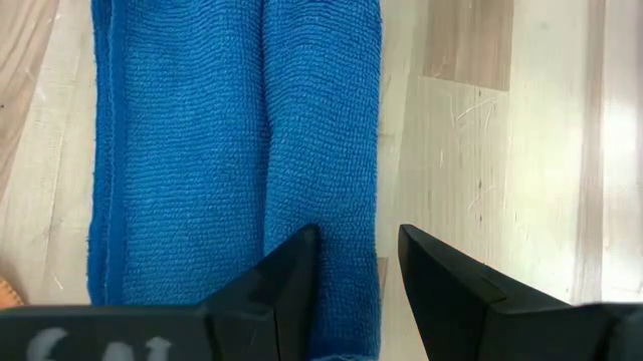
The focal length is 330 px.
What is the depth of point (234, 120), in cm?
10.7
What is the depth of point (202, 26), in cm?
11.0
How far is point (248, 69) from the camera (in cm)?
11.0
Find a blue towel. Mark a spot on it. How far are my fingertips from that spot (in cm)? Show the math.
Where the fingertips would meet: at (354, 241), depth ≈ 11.0 cm
Blue towel: at (342, 201), depth ≈ 10.2 cm
Ahead = object depth - fingertip depth = 10.2 - 11.0 = -0.8 cm
Right of the fingertips ≈ -0.5 cm
Down from the fingertips ≈ -1.4 cm
Total distance = sqrt(ahead^2 + right^2 + down^2) = sqrt((-0.8)^2 + (-0.5)^2 + (-1.4)^2) = 1.7 cm
